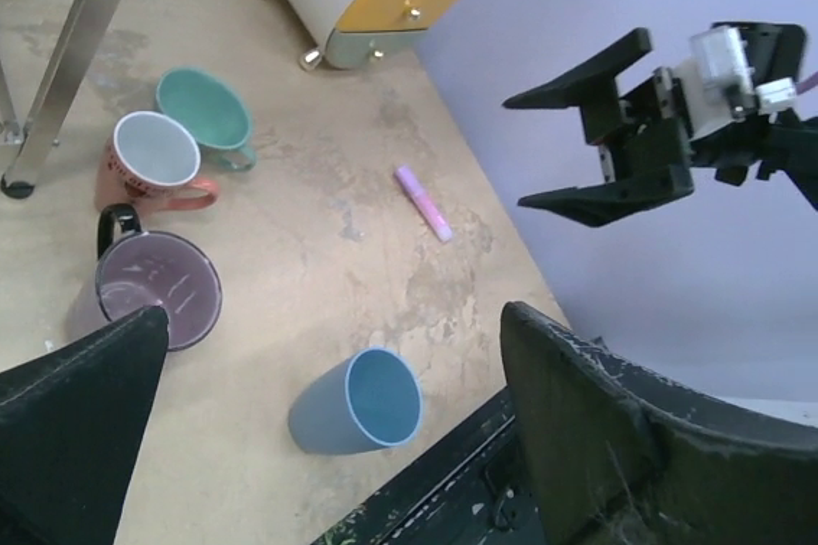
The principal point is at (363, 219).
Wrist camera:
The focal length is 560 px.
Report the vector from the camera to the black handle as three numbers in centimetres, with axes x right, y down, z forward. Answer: (-17.6, -0.4, 40.4)
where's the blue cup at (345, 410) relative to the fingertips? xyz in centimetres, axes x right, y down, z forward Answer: (-0.5, 11.8, 27.3)
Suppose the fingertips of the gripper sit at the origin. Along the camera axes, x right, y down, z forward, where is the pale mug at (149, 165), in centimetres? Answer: (-16.9, -7.0, 31.4)
